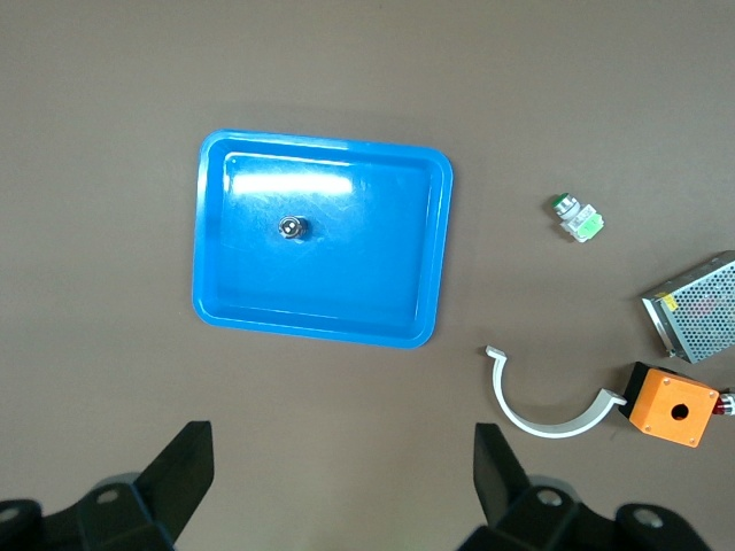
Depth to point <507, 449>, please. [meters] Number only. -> 0.131
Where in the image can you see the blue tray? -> <391, 253>
